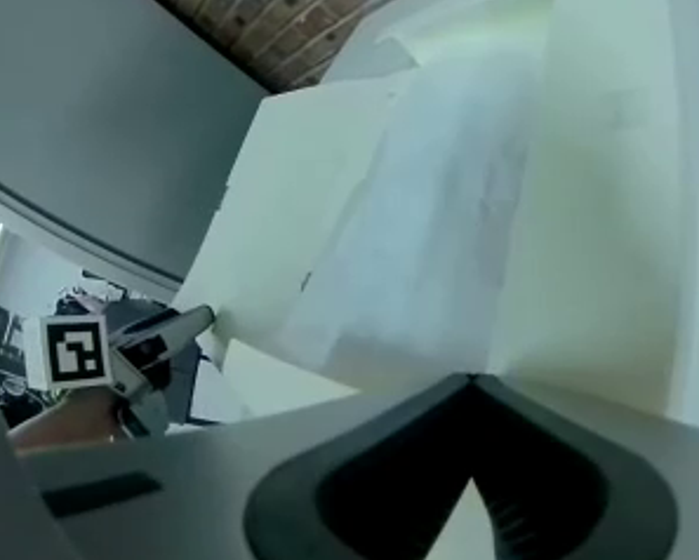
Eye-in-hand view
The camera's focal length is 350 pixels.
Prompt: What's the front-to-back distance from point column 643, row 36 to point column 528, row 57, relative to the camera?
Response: From the viewpoint, point column 528, row 57 is farther than point column 643, row 36 by approximately 4.2 inches.

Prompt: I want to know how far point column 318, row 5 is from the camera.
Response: Point column 318, row 5 lies at roughly 23.4 inches from the camera.

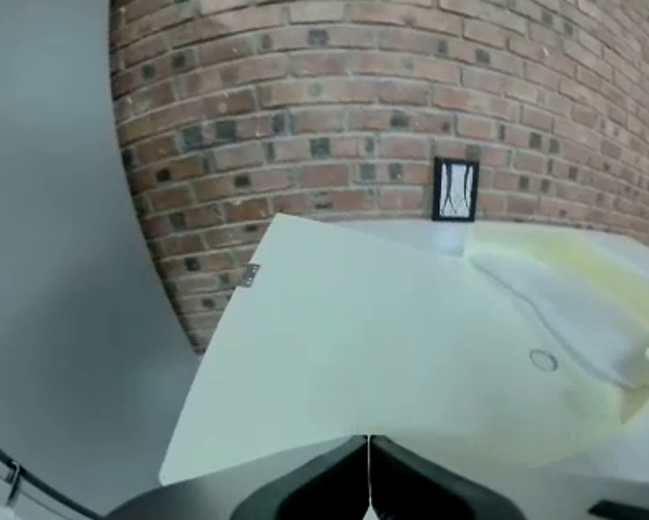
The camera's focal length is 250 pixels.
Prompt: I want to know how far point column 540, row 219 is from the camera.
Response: Point column 540, row 219 lies at roughly 23.3 inches from the camera.

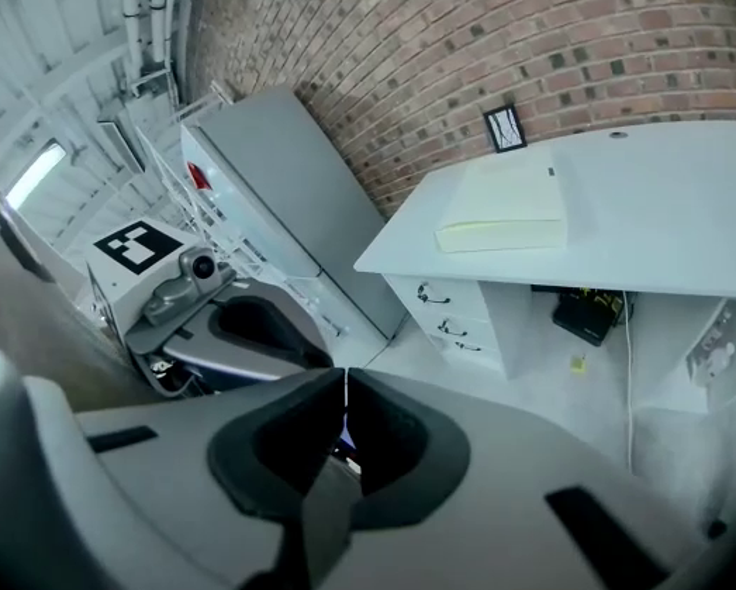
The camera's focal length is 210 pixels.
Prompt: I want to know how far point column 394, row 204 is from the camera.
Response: Point column 394, row 204 lies at roughly 45.2 inches from the camera.

